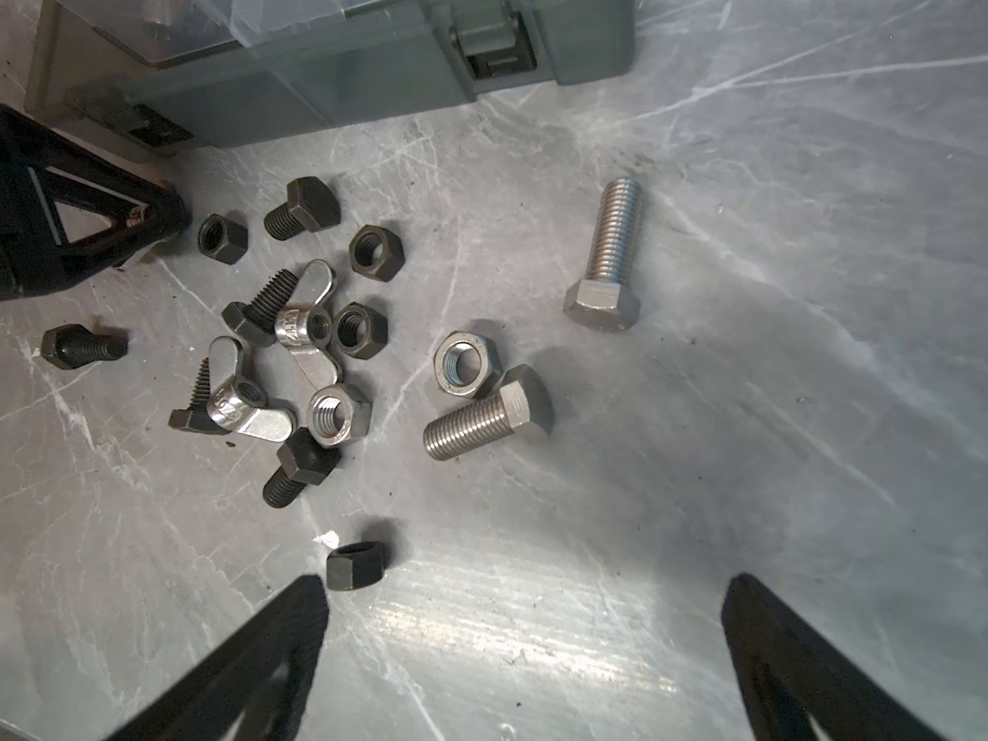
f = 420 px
Moving the long silver screw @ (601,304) horizontally to reach the black hex nut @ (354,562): right or left? left
Which direction in the image, down or up, should the black hex nut be moved toward the long silver screw? up
